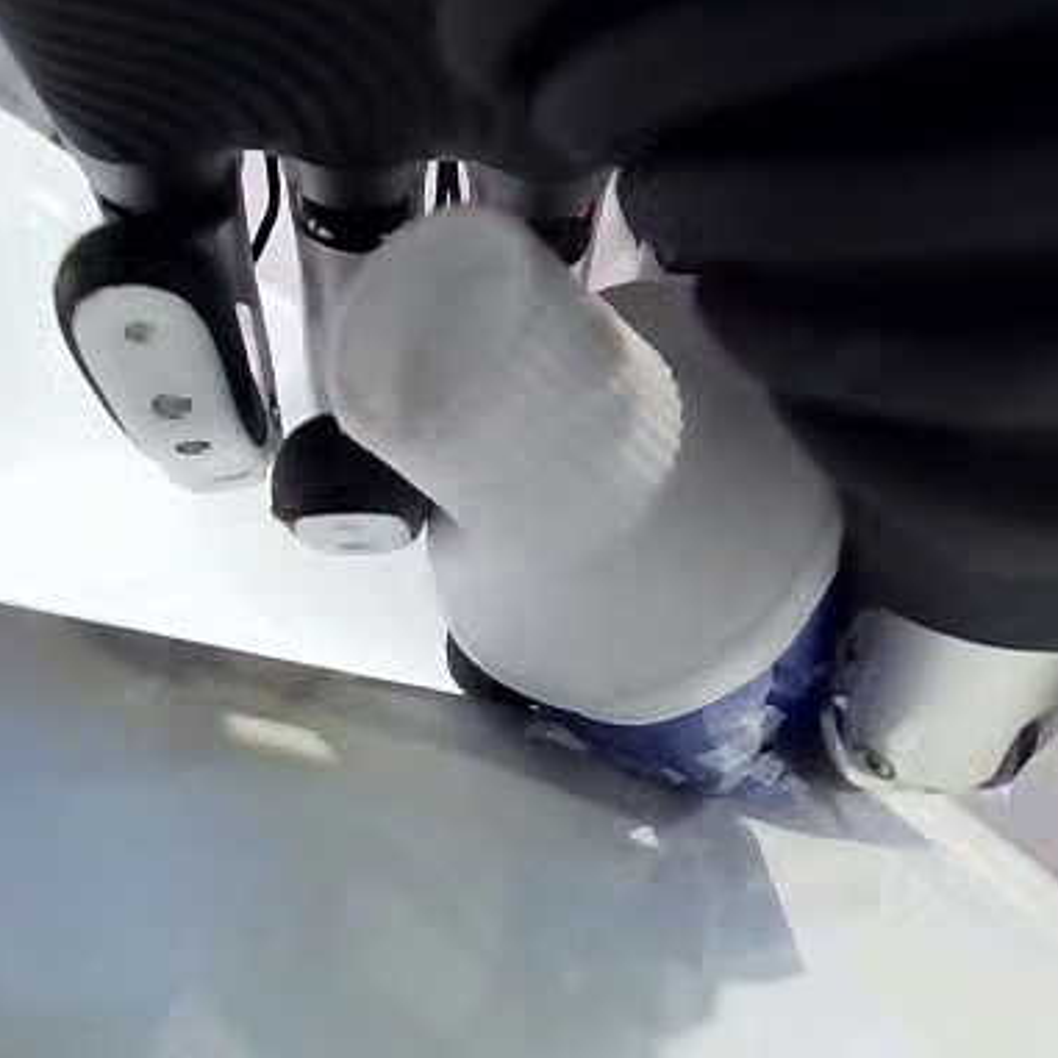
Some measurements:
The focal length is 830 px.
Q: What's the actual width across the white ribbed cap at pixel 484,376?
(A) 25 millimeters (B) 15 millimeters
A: (A) 25 millimeters
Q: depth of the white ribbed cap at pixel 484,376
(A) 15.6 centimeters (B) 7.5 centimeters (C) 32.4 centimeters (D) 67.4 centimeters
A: (B) 7.5 centimeters
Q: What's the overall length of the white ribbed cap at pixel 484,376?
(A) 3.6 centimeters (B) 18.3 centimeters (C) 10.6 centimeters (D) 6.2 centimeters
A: (A) 3.6 centimeters
